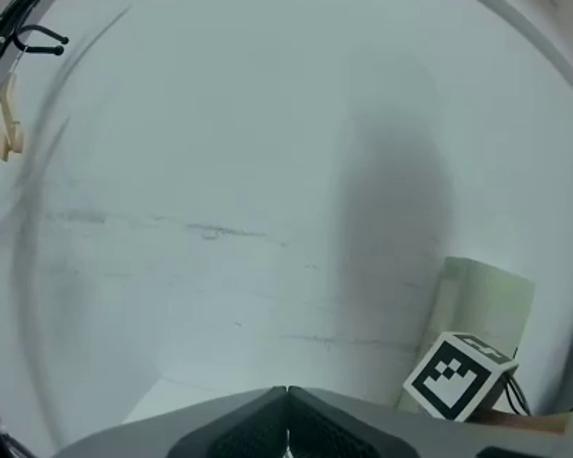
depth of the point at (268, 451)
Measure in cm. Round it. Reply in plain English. The distance from the camera to the point at (268, 451) is 6 centimetres.
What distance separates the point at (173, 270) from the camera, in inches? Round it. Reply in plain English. The point at (173, 270) has a depth from the camera of 13 inches.
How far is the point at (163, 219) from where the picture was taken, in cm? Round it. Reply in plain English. In camera coordinates, the point at (163, 219) has a depth of 33 centimetres.
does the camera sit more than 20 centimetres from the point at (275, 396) Nope.
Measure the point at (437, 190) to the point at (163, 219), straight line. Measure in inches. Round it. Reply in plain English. distance from the point at (437, 190) to the point at (163, 219) is roughly 19 inches
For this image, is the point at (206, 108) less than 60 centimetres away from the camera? Yep.
